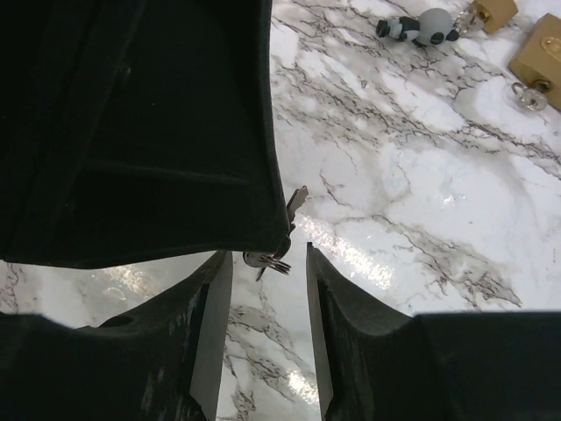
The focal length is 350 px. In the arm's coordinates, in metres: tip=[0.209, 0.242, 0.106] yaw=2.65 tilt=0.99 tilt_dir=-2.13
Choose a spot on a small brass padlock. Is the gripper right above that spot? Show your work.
Small brass padlock: at (495, 13)
Going straight down, the gripper lands at: (268, 257)
Error right in the image ≈ 0.182 m
Error up in the image ≈ 0.184 m
Image right, in the arm's axes = (cos(yaw), sin(yaw)) = (cos(2.65), sin(2.65)) = (-0.882, 0.472)
Image up, in the arm's axes = (-sin(yaw), cos(yaw)) = (-0.472, -0.882)
Move = error right × image right + error up × image up = 0.182 × (-0.882, 0.472) + 0.184 × (-0.472, -0.882) = (-0.247, -0.076) m
Goal = tip + move = (0.209, 0.242) + (-0.247, -0.076) = (-0.038, 0.166) m
Distance to move = √((-0.247)² + (-0.076)²) = 0.258 m
Lined up (within 0.02 m)? 0.258 ≥ 0.02, so no
